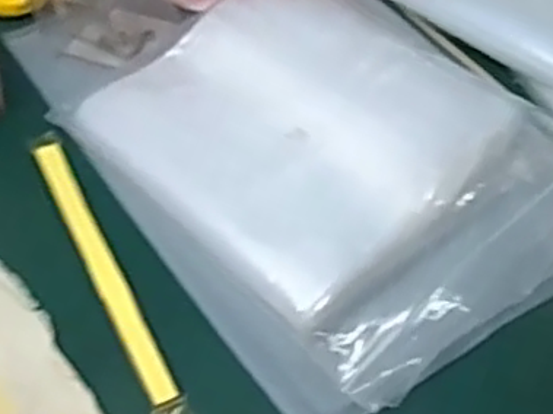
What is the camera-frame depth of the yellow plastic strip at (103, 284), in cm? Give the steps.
Edges: (41, 138), (167, 402)
Actual size across the view ≈ 14.0 cm
Size in the image = sqrt((167 - 41)^2 + (402 - 138)^2) = 293 px
Focal length ≈ 920 px
Distance = focal length * actual size / size in the image = 920 * 14.0 / 293 = 44.0 cm
